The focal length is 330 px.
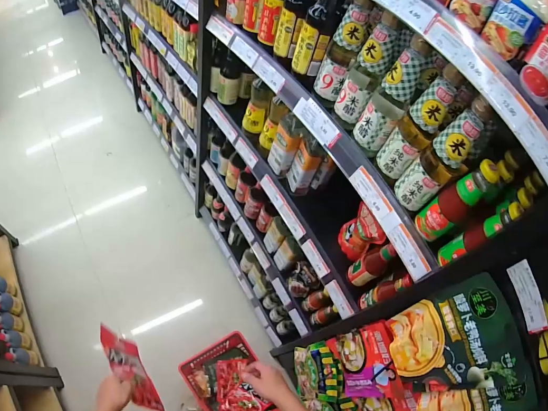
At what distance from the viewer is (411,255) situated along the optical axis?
0.507 metres

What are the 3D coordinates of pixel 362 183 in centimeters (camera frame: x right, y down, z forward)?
(15.6, -4.0, 55.8)

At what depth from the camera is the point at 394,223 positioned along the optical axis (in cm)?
52.5

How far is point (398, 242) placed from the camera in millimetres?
524

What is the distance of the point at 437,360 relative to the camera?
45.3 centimetres

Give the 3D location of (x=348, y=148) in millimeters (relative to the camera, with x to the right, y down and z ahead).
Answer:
(135, -103, 570)

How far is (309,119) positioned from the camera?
1.992ft

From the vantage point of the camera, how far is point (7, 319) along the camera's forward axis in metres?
0.894

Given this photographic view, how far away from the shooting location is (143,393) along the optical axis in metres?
0.654

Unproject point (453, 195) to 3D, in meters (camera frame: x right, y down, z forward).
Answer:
(0.279, -0.024, 0.446)

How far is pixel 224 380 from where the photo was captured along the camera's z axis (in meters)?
1.125

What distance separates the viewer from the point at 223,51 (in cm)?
82.8
